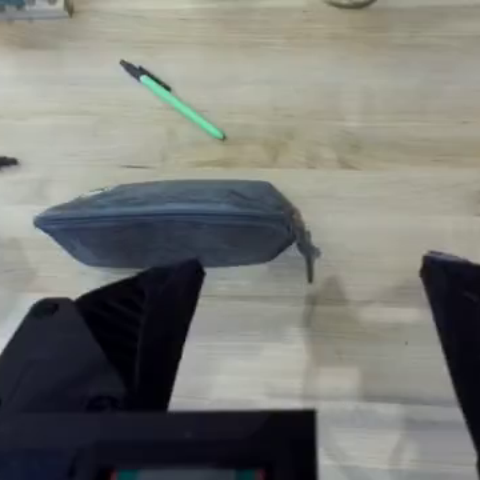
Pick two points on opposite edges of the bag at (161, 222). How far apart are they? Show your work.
True size ≈ 23.7 cm
Endpoints: (41, 214), (308, 233)
Size in pixels = √((308 - 41)² + (233 - 214)²) = 268 px
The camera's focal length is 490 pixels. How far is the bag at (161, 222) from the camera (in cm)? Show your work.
Distance from the camera = focal length × true size / size in pixels = 490 × 23.7 / 268 = 43.3 cm
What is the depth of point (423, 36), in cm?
51.1
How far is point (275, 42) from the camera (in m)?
0.525
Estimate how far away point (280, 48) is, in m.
0.523
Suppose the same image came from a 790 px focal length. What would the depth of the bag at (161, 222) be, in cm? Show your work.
Distance from the camera = focal length × true size / size in pixels = 790 × 23.7 / 268 = 69.9 cm
